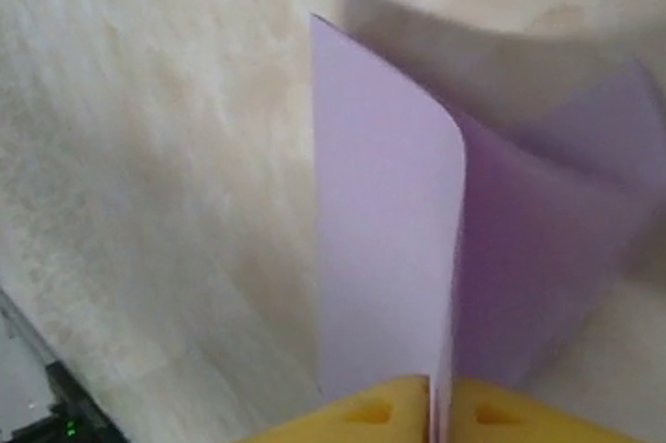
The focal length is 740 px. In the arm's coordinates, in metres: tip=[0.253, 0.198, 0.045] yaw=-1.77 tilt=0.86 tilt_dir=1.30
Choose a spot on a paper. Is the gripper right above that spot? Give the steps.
Paper: pixel (470, 240)
Spot straight below the gripper: (603, 306)
Error right in the picture ≈ -0.027 m
Error up in the picture ≈ 0.000 m
Picture right, in the arm's axes = (cos(yaw), sin(yaw)) = (cos(-1.77), sin(-1.77)) = (-0.198, -0.980)
Picture up, in the arm's axes = (-sin(yaw), cos(yaw)) = (0.980, -0.198)
Move = error right × picture right + error up × picture up = -0.027 × (-0.198, -0.980) + 0.000 × (0.980, -0.198) = (0.005, 0.026) m
Goal = tip + move = (0.253, 0.198) + (0.005, 0.026) = (0.258, 0.224) m
Length of the move = √(0.005² + 0.026²) = 0.026 m
Lined up (within 0.02 m)? 0.026 ≥ 0.02, so no
